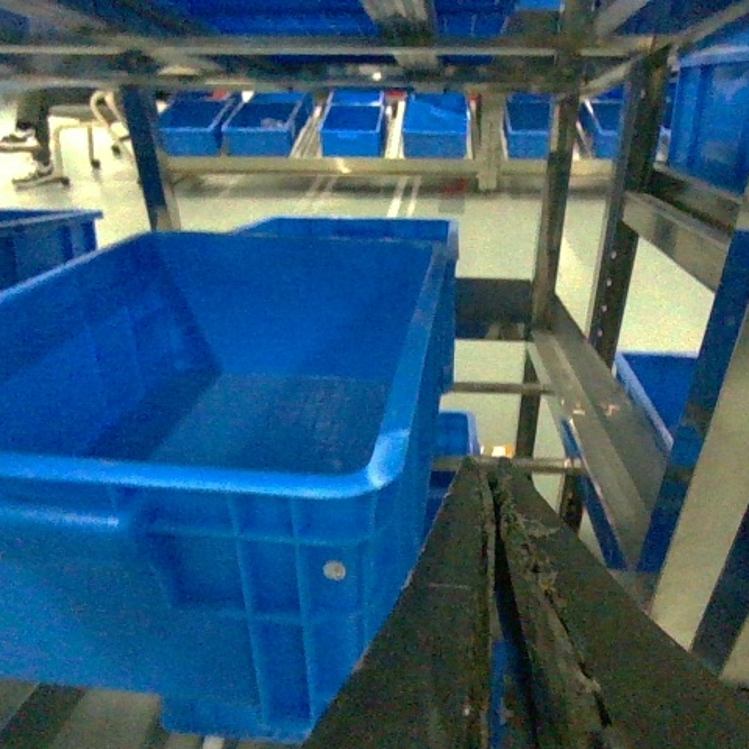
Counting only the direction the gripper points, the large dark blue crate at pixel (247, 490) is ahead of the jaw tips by 12 cm.
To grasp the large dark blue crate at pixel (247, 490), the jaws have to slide left.
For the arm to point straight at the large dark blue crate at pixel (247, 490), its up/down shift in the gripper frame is 9 cm down.
